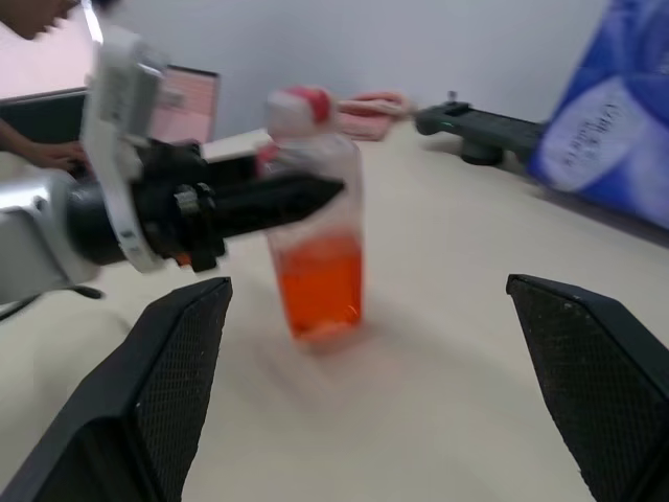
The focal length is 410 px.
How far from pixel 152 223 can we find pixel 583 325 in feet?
0.594

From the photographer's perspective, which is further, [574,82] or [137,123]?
[574,82]

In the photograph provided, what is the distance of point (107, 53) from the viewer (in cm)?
16.7

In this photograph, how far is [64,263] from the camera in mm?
209

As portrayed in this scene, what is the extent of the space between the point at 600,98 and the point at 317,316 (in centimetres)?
36.5

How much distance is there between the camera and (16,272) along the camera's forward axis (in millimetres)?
198

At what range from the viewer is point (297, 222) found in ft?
0.683

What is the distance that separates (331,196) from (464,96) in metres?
0.564

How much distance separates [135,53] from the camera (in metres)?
0.170

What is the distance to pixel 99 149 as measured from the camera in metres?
0.180

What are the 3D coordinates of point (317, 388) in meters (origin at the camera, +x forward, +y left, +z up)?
(0.271, 0.008, -0.091)

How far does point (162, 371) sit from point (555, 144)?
0.484m

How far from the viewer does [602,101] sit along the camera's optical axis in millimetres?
408

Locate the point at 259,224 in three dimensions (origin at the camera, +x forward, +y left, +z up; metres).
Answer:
(0.205, 0.034, 0.013)

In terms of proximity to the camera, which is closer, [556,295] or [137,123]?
[556,295]

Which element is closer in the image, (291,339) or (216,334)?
(216,334)

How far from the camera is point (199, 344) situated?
0.081 metres

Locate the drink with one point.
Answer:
(320, 283)
